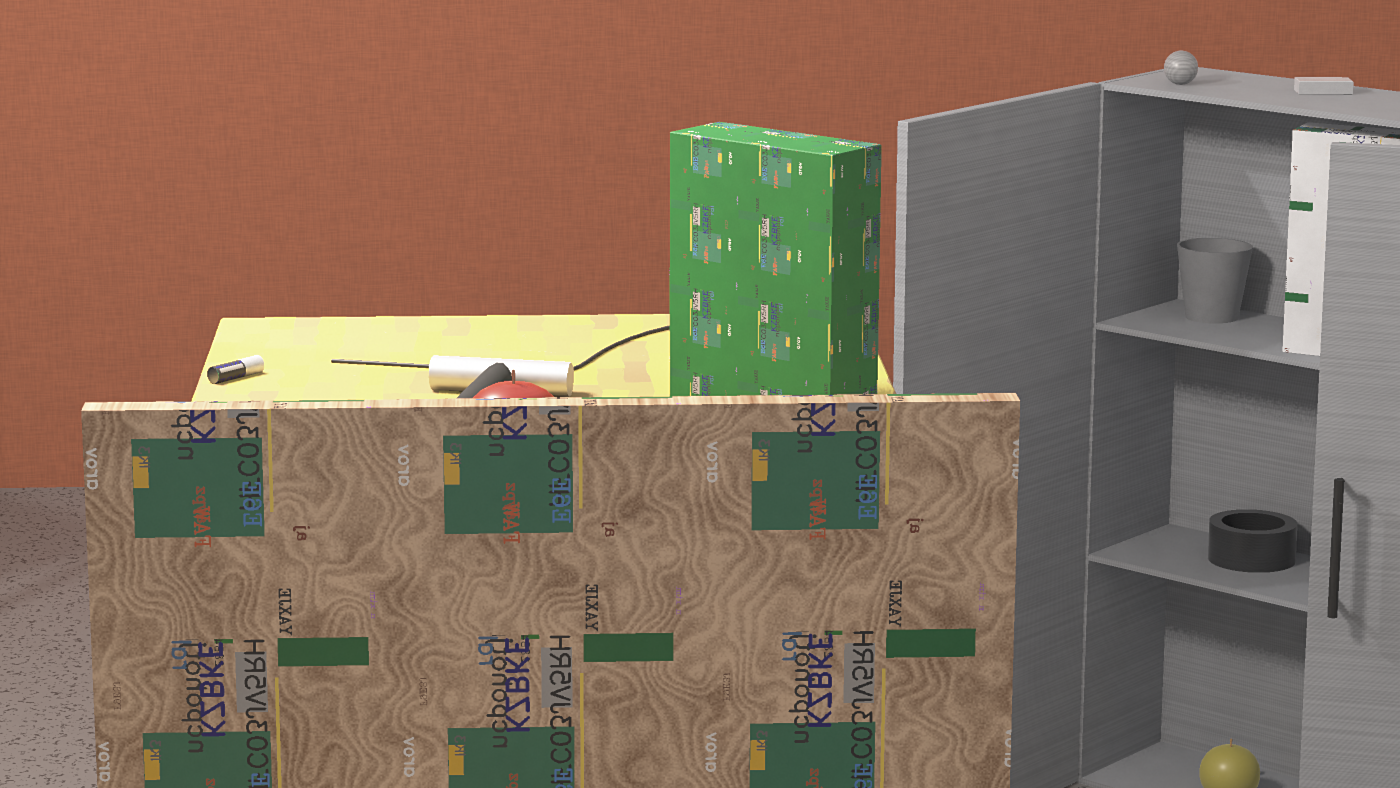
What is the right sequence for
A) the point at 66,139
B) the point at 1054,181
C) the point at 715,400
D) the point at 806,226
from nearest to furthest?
the point at 715,400 < the point at 806,226 < the point at 1054,181 < the point at 66,139

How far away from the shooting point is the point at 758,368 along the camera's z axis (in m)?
2.60

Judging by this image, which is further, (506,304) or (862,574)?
(506,304)

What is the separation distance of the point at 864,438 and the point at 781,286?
0.49 meters

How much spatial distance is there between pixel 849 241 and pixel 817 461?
0.48 m

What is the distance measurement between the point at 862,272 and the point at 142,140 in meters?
3.00

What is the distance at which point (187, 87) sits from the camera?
536.8 centimetres

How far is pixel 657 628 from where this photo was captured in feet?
6.95

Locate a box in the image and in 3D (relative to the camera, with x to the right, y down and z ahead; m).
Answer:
(773, 262), at (0.055, -0.099, 2.570)

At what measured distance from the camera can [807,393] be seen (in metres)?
2.57

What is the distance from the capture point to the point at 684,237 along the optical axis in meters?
2.62

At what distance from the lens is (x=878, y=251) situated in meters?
2.58

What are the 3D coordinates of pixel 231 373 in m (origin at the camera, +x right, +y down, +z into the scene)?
(-0.370, -0.016, 2.706)

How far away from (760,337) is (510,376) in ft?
0.67

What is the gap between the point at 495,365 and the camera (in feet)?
8.72

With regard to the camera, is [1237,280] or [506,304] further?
[506,304]

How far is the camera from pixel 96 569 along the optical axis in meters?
2.09

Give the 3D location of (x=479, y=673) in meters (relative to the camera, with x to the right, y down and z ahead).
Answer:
(-0.136, 0.173, 2.119)
